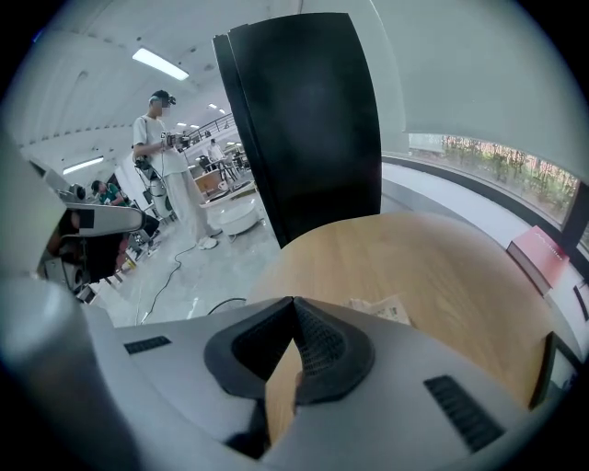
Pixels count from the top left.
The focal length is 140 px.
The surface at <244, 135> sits 32 centimeters from the camera.
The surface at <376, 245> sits 24 centimeters from the camera.
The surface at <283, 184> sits 40 centimeters from the camera.
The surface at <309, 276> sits 22 centimeters from the camera.
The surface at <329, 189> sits 41 centimeters from the camera.
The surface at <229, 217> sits 137 centimeters from the camera.
